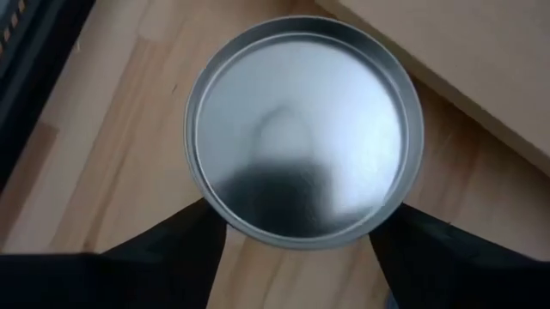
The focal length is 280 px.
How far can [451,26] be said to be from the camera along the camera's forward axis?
5.46 inches

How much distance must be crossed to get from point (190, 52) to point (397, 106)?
5.73 inches

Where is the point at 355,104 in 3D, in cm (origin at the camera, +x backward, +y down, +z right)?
(-9.0, -1.7, 2.5)

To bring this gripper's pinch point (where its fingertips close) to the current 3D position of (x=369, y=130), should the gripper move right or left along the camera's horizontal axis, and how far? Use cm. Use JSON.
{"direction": "right", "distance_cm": 1.9}

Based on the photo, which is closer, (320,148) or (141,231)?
(320,148)

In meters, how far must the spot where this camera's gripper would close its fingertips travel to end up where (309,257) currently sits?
0.074

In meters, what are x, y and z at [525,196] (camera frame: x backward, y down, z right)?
(-0.172, 0.024, 0.155)

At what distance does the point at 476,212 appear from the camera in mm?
171

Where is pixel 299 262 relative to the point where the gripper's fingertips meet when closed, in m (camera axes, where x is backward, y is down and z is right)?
(-0.060, 0.045, 0.003)

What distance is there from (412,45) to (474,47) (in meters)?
0.031

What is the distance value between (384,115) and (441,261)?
45 millimetres

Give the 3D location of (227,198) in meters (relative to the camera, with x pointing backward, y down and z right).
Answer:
(-0.085, 0.013, -0.015)

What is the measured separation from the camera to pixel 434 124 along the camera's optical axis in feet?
0.581

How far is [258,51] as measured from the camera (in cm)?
9.3

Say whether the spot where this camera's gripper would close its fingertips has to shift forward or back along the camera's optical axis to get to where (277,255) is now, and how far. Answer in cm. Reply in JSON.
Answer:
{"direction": "forward", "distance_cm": 6.0}

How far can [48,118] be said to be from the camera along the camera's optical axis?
179 mm

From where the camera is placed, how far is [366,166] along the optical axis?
0.285ft

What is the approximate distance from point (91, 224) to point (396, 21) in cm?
21.1

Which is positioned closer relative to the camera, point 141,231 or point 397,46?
point 397,46

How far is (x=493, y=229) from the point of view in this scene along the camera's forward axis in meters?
0.170

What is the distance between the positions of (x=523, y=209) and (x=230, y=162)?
0.190 m

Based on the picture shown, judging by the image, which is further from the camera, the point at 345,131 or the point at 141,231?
the point at 141,231

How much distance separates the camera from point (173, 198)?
17.4cm

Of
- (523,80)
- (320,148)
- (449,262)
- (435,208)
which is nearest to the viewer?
(449,262)

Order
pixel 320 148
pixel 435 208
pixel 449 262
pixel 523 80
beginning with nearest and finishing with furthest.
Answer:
pixel 449 262 < pixel 320 148 < pixel 523 80 < pixel 435 208

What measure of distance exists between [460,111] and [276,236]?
0.526 ft

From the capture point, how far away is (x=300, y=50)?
0.093m
